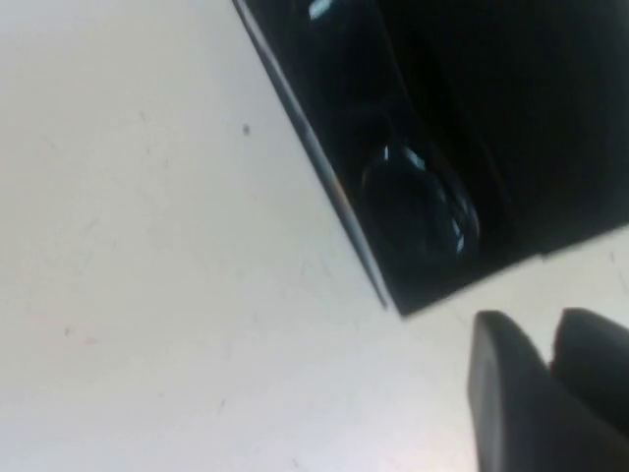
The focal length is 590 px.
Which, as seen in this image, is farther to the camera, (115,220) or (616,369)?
(115,220)

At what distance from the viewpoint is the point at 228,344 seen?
27.9cm

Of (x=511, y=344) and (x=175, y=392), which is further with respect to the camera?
(x=175, y=392)

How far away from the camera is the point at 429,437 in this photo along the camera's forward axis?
0.950ft

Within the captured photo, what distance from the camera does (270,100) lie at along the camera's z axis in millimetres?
270

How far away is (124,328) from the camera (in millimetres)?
276

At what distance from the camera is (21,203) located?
26.9 centimetres

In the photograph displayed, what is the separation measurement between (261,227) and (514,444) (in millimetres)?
217

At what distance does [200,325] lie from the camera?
0.911ft

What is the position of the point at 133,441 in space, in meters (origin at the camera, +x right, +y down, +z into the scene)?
(-0.084, 0.090, 0.281)

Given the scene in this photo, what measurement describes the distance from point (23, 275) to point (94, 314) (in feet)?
0.12

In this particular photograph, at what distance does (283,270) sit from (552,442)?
0.22m

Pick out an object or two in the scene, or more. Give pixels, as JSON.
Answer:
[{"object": "case", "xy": [551, 118]}, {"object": "glasses", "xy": [418, 201]}]

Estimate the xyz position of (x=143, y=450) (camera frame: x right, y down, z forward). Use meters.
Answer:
(-0.079, 0.095, 0.282)

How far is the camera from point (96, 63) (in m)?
0.26

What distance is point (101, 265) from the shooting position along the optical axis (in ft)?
0.90

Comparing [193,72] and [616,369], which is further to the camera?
[193,72]

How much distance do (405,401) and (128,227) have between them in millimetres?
154
